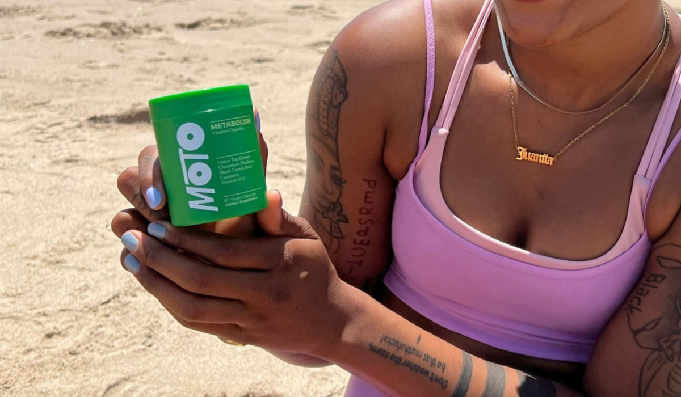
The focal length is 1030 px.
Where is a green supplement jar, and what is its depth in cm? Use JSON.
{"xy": [209, 155], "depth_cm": 75.1}
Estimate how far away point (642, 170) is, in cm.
91.0
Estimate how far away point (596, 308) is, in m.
0.933
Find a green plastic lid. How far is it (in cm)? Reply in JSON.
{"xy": [200, 101], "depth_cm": 74.7}
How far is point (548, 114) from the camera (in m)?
0.955
